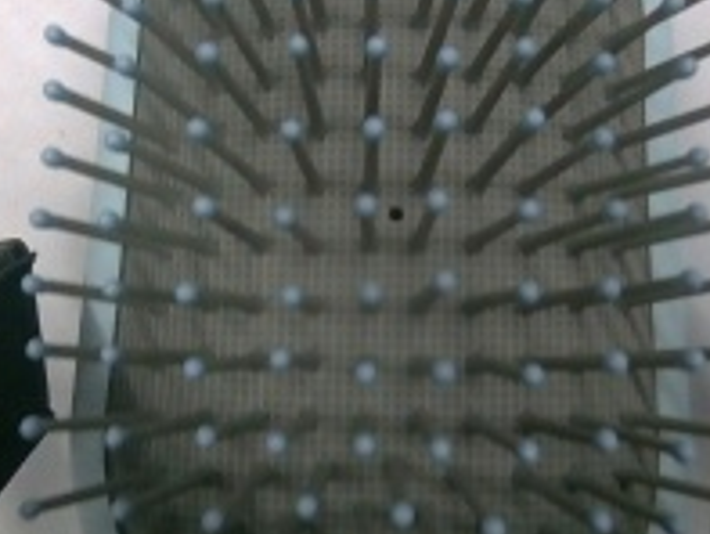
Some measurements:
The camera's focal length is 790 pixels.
Where along the depth axis is pixel 672,423, counting from the camera?
(A) 37 millimeters (B) 78 millimeters (C) 162 millimeters
Answer:
(B) 78 millimeters
Where along the depth axis is pixel 556,503, counting from the camera?
(A) 74 millimeters (B) 138 millimeters
Answer:
(A) 74 millimeters
Where along the depth axis is pixel 250,171, counting from the camera?
(A) 78 millimeters (B) 38 millimeters
Answer:
(A) 78 millimeters
Where along the depth axis is pixel 246,70, counting from the camera?
(A) 85 millimeters (B) 186 millimeters
Answer:
(A) 85 millimeters
Where along the depth axis is pixel 423,330, counting from the camera?
(A) 116 millimeters (B) 57 millimeters (C) 81 millimeters (D) 40 millimeters
Answer:
(C) 81 millimeters
Where along the depth axis is pixel 560,279, counting from the camera?
(A) 38 millimeters (B) 83 millimeters (C) 394 millimeters (D) 181 millimeters
Answer:
(B) 83 millimeters
Report the point-to-point distance between pixel 246,70 and pixel 556,503.
(A) 81 millimeters (B) 54 millimeters
Answer:
(B) 54 millimeters
What distance is pixel 380,359 from the camera at?
(A) 56 millimeters (B) 117 millimeters (C) 81 millimeters (D) 39 millimeters
Answer:
(C) 81 millimeters
